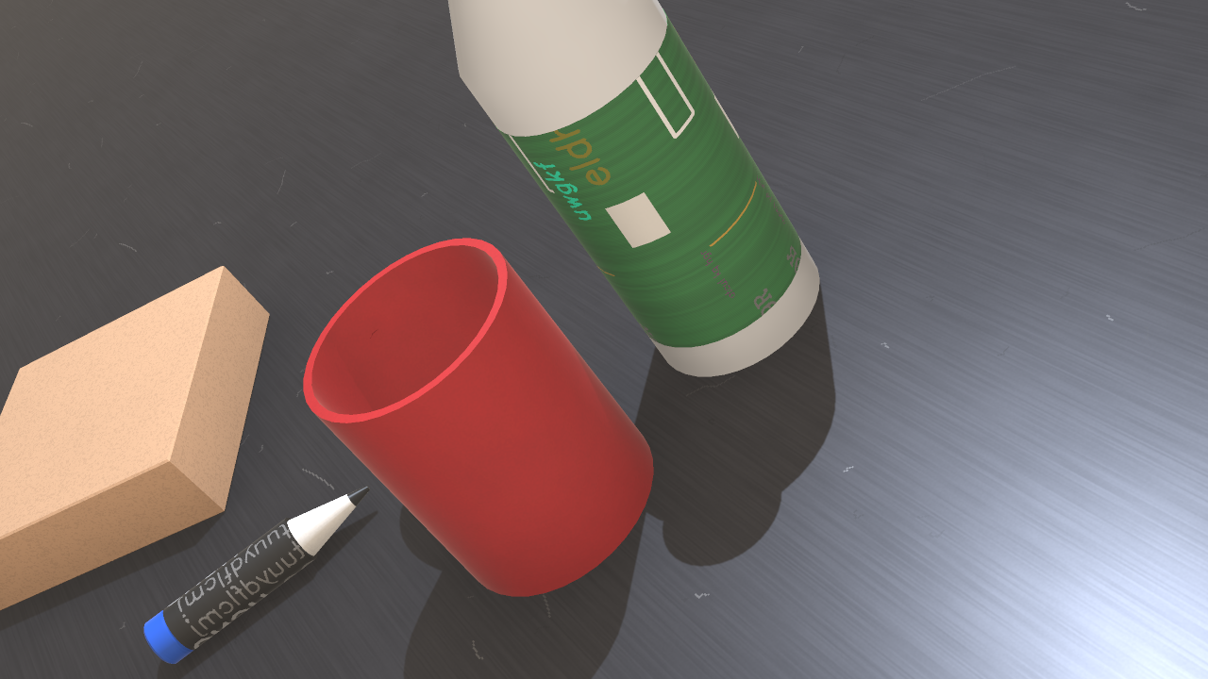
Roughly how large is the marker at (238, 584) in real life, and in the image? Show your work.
Physical span ≈ 9.4 cm
Opposite edges: (153, 649), (368, 487)
Span in the image = √((368 − 153)² + (649 − 487)²) = 269 px
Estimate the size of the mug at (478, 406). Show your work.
Physical span ≈ 11.3 cm
Opposite edges: (362, 286), (615, 549)
Span in the image = √((615 − 362)² + (549 − 286)²) = 365 px
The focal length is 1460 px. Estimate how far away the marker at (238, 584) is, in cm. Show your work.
Depth = focal length × physical span / span in the image = 1460 × 9.4 / 269 = 51.0 cm
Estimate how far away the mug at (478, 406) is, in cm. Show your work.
Depth = focal length × physical span / span in the image = 1460 × 11.3 / 365 = 45.2 cm
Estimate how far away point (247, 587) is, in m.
0.515
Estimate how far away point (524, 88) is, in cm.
40.8
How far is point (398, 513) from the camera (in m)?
0.520
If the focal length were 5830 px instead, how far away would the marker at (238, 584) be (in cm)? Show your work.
Depth = focal length × physical span / span in the image = 5830 × 9.4 / 269 = 203.7 cm
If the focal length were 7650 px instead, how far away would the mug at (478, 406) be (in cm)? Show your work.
Depth = focal length × physical span / span in the image = 7650 × 11.3 / 365 = 236.8 cm
